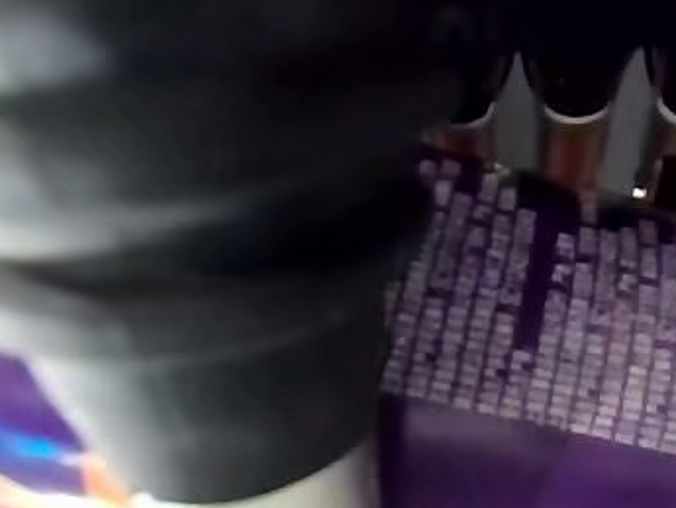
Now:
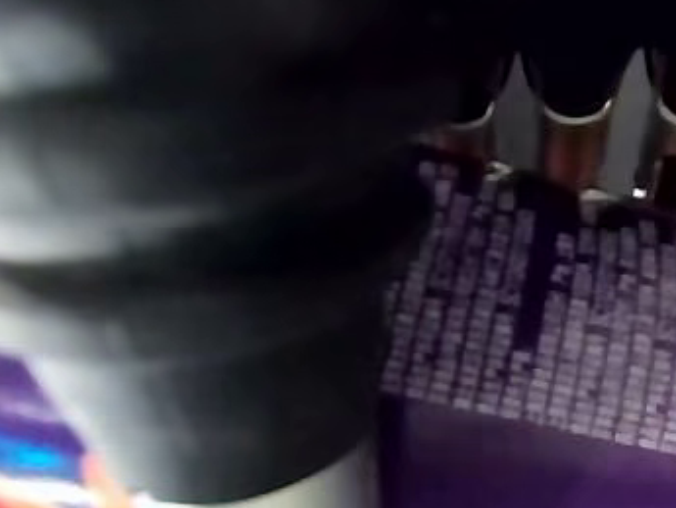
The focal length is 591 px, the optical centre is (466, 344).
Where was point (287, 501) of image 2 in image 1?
on the gripper
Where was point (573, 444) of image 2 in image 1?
moved
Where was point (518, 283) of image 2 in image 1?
moved
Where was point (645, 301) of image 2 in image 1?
moved
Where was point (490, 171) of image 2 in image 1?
on the gripper
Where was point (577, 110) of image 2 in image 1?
on the gripper
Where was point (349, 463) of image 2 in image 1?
on the gripper
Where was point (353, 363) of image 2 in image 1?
on the gripper
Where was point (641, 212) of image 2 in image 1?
on the gripper
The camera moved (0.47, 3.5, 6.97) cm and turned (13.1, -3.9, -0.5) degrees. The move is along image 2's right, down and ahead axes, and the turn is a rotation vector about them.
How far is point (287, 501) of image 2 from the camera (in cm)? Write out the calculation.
In image 1: it moves with the camera, so can't triangulate
Depth ~ 6.5 cm
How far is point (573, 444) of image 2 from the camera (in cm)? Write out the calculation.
In image 1: it moved, so can't triangulate
Depth ~ 8.1 cm
